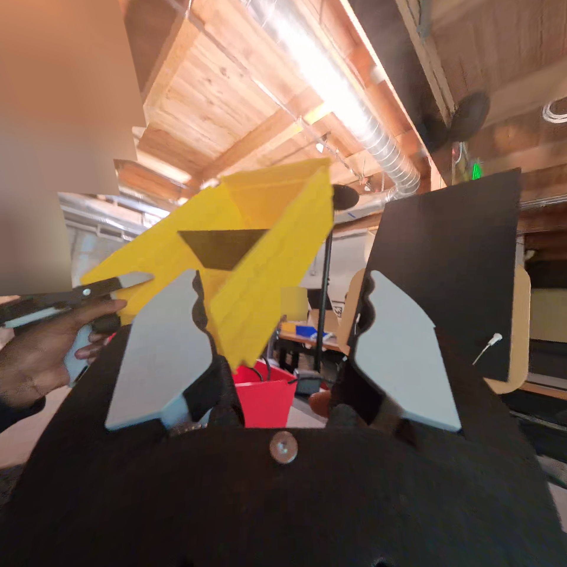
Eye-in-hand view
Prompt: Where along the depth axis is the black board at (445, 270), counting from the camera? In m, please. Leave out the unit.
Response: 0.493

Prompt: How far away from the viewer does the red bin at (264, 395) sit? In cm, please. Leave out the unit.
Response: 40.6

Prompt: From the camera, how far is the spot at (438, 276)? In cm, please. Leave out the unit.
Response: 49.7

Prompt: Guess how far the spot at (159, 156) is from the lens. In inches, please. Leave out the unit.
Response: 168.1

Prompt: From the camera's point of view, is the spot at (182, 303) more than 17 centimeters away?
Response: no

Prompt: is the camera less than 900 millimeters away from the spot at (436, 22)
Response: no

